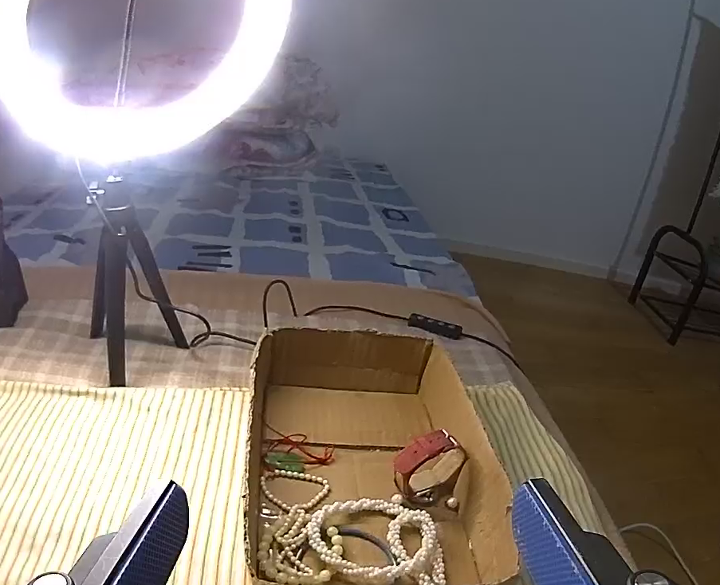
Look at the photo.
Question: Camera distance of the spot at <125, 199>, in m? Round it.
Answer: About 0.40 m from the camera.

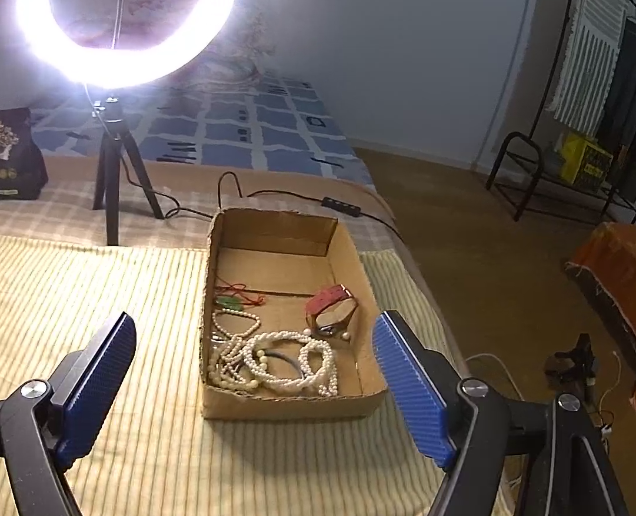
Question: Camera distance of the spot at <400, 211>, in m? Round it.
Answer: About 1.44 m from the camera.

